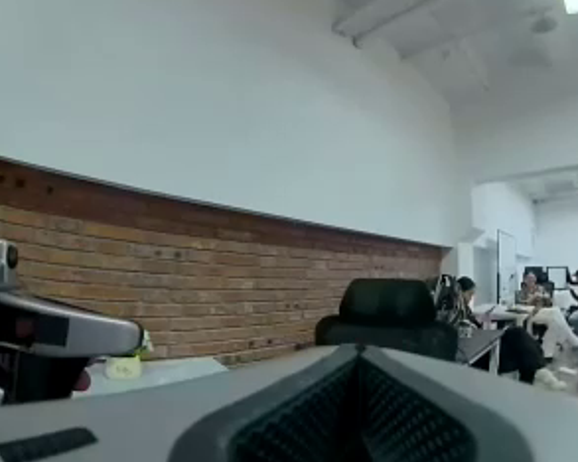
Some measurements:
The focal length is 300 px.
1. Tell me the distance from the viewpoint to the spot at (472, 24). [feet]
5.5
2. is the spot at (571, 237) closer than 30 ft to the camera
Yes
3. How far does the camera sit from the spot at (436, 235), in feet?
7.9
